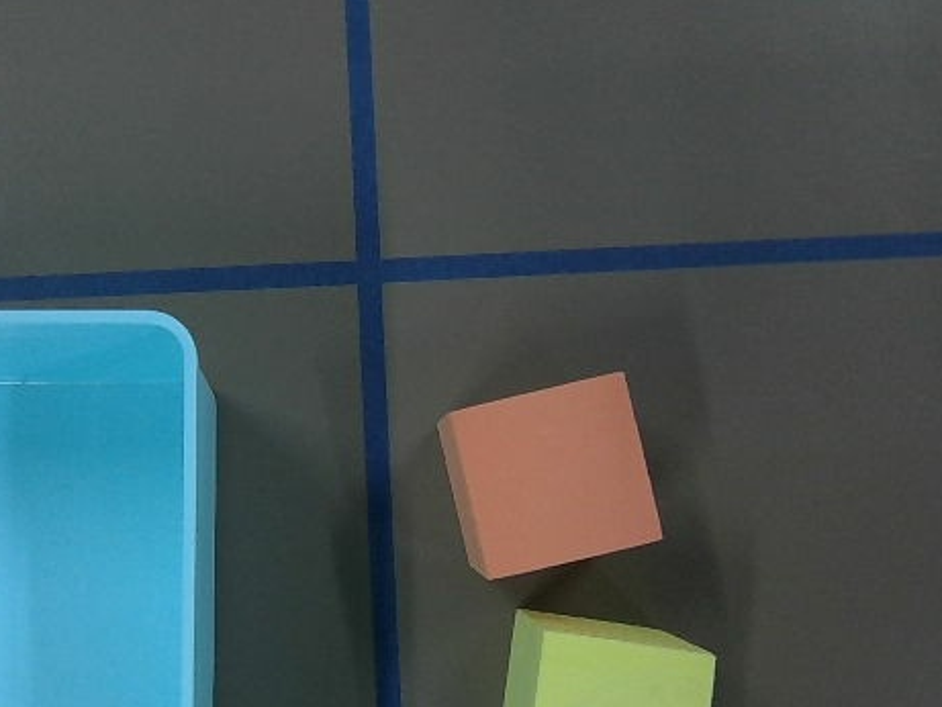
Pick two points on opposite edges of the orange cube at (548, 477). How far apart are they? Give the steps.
True size ≈ 6.0 cm
Opposite edges: (529, 392), (568, 560)
Size in the image = √((568 − 529)² + (560 − 392)²) = 172 px
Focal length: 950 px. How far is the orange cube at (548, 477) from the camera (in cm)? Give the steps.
Distance from the camera = focal length × true size ÷ size in the image = 950 × 6.0 ÷ 172 = 33.1 cm
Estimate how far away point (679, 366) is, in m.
0.390
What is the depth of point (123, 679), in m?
0.390
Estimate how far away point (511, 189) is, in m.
0.393
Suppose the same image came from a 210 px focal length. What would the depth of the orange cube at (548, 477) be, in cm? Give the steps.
Distance from the camera = focal length × true size ÷ size in the image = 210 × 6.0 ÷ 172 = 7.3 cm
